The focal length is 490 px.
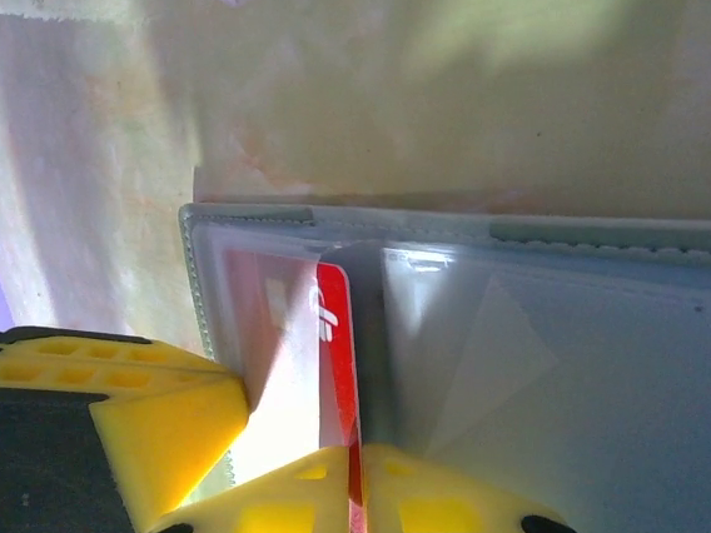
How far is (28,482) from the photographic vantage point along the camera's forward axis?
3.94 inches

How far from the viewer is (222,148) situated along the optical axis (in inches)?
4.84

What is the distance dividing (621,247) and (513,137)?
0.068 feet

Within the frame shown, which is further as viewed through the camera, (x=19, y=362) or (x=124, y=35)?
(x=124, y=35)

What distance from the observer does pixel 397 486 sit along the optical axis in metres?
0.072

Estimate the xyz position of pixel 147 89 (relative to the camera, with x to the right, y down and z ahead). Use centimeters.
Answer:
(-6.1, -5.2, 14.2)

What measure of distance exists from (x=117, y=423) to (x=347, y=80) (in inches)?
3.35

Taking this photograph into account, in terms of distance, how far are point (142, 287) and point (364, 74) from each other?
0.145 m

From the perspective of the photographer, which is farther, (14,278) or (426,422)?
(14,278)

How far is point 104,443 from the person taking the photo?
103 millimetres

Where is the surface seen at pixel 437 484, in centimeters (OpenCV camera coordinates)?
(1.2, 3.3, 7.2)

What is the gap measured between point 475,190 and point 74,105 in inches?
7.07

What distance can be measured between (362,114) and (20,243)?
358 mm

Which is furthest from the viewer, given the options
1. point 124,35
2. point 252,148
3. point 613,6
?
point 124,35

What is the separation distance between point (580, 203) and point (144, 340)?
128mm

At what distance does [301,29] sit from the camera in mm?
92

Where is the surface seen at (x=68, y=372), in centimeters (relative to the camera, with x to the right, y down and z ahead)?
(-7.1, 2.6, 11.7)

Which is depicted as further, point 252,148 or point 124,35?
point 124,35

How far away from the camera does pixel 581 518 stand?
7.3 centimetres

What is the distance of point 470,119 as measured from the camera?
0.073 metres

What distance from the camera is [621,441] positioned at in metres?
0.066

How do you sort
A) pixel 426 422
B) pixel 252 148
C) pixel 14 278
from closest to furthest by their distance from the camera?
pixel 426 422
pixel 252 148
pixel 14 278

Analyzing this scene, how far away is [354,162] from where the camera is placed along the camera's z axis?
92 millimetres
